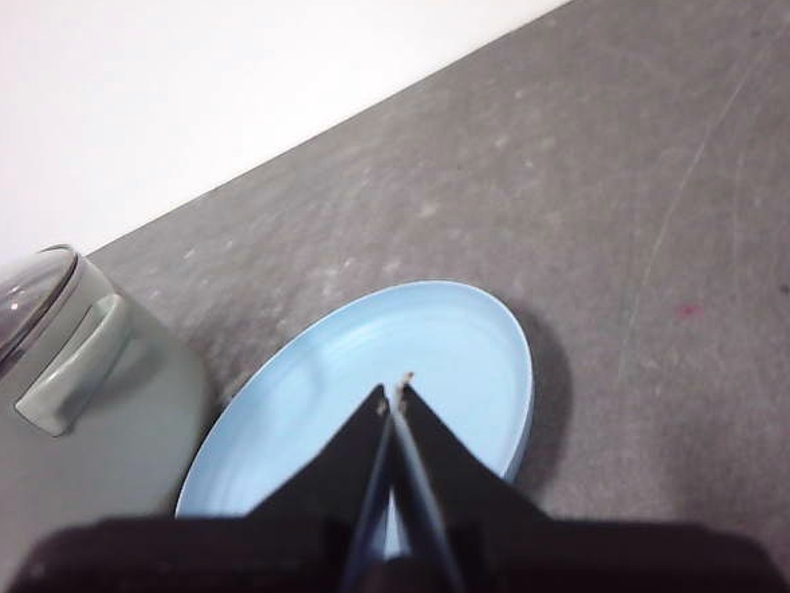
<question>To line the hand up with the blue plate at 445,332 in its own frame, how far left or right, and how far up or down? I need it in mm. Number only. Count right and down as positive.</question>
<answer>30, 75</answer>
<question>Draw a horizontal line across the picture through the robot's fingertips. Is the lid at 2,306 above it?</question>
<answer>Yes.</answer>
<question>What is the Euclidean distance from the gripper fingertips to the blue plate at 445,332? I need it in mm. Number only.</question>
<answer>208</answer>
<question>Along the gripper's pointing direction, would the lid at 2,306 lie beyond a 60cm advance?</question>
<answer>No.</answer>
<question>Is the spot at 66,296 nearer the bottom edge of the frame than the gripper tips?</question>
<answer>No.</answer>
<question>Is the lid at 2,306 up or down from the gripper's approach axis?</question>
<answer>down</answer>
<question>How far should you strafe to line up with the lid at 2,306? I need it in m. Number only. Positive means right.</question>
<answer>-0.27</answer>
